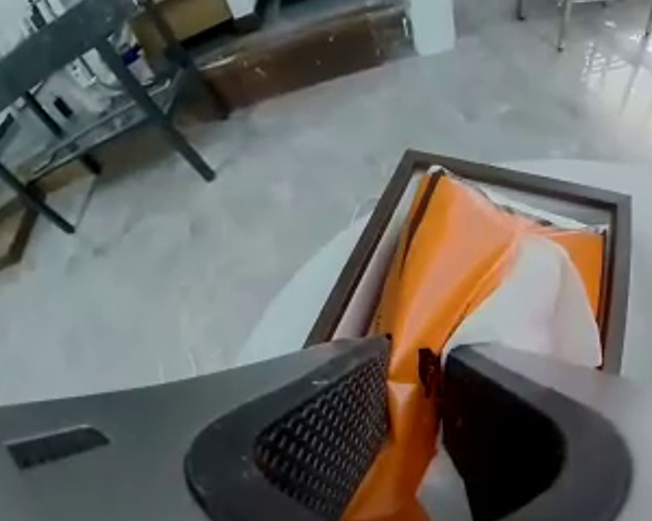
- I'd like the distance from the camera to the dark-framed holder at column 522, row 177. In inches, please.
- 5.6 in
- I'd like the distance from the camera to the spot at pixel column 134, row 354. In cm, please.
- 124.5 cm
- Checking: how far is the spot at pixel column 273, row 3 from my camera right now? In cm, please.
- 157.2 cm
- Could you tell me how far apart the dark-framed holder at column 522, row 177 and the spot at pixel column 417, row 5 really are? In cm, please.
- 151.0 cm
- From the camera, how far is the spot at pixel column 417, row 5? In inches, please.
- 45.1 in
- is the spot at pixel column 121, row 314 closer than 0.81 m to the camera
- No
